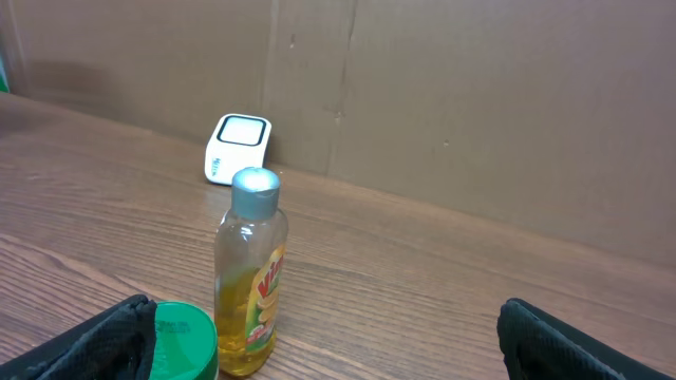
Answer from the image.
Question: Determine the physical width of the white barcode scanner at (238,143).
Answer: The white barcode scanner at (238,143) has a width of 9.0 cm.

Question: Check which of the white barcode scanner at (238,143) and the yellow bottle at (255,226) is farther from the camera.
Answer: In terms of distance to the camera, between the white barcode scanner at (238,143) and the yellow bottle at (255,226) the larger belongs to the white barcode scanner.

